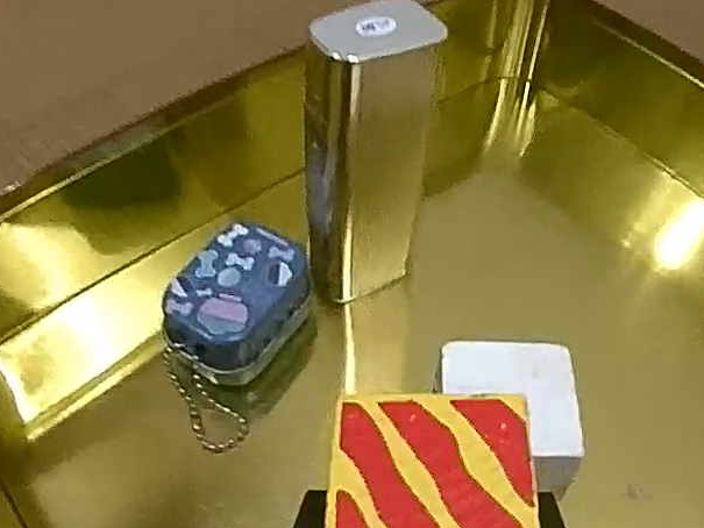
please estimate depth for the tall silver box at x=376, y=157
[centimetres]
Maybe 18.3 cm.

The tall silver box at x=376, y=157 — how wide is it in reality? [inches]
About 1.3 in.

